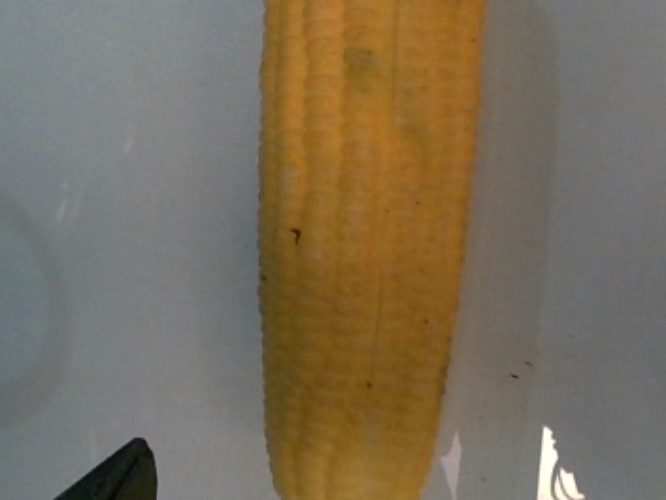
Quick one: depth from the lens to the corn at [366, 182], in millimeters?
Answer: 153mm.
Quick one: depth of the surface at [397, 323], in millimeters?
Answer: 158mm.
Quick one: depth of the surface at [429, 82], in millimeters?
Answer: 151mm.
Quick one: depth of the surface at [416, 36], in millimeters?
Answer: 148mm.
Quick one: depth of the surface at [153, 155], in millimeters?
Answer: 225mm.
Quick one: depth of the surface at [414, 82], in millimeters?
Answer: 150mm.
